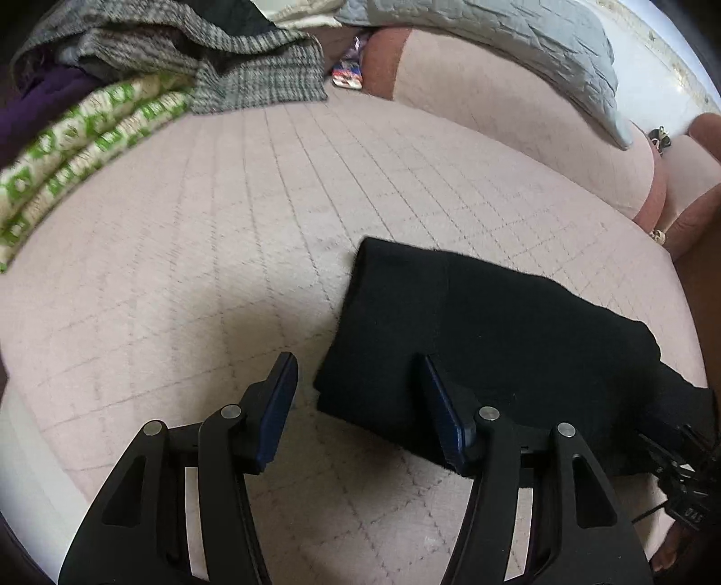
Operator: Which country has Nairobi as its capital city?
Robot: Kenya
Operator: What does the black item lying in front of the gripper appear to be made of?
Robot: Fabric
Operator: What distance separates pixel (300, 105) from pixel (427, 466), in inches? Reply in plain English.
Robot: My estimate is 19.1 inches.
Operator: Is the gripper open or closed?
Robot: The gripper is open.
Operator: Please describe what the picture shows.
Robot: A black two-fingered gripper is positioned over a folded black cloth item on a pale pink quilted surface, with other fabrics and a grey quilted item lying towards the back.
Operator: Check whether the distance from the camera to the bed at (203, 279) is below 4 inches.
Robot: no
